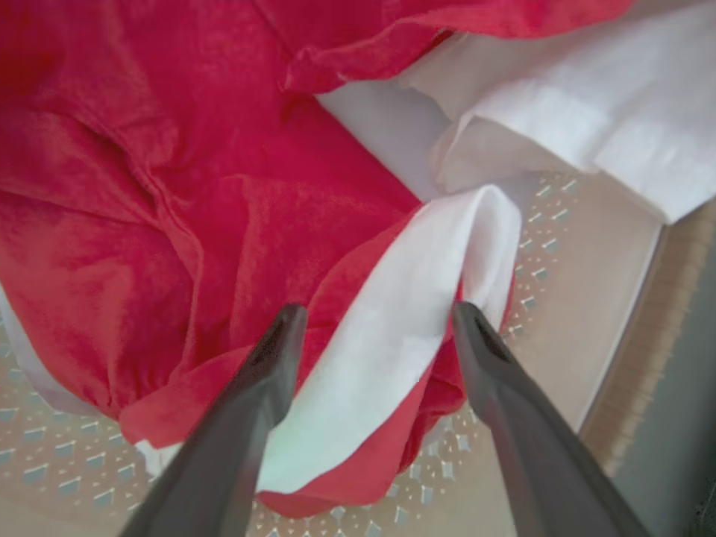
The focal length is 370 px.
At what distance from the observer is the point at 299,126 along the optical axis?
0.532 feet

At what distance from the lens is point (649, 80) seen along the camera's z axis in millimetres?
96

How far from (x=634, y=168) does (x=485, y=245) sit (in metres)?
0.04

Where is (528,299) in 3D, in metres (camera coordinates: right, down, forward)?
(0.068, 0.012, 0.142)

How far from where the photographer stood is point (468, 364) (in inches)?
3.32

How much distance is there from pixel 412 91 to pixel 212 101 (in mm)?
86

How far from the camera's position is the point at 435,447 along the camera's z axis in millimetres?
151

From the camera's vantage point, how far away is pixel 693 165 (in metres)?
0.09

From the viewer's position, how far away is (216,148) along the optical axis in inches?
5.83

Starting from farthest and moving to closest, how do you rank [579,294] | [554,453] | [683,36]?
1. [579,294]
2. [683,36]
3. [554,453]

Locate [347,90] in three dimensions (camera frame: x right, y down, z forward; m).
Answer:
(-0.005, -0.080, 0.166)

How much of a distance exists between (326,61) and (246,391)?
0.368 feet

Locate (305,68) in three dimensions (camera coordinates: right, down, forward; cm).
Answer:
(-1.9, -7.5, 13.8)

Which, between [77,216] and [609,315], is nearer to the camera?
[609,315]

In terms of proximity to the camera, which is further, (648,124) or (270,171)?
(270,171)

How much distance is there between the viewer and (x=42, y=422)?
13.6cm

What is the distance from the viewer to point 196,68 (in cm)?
13.8

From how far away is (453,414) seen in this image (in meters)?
0.15

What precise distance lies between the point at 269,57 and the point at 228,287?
93 millimetres

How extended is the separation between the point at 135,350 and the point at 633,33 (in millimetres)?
196

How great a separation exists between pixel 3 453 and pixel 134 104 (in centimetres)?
12.8

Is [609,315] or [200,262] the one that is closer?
[609,315]

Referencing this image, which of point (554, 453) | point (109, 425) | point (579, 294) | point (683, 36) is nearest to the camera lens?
point (554, 453)
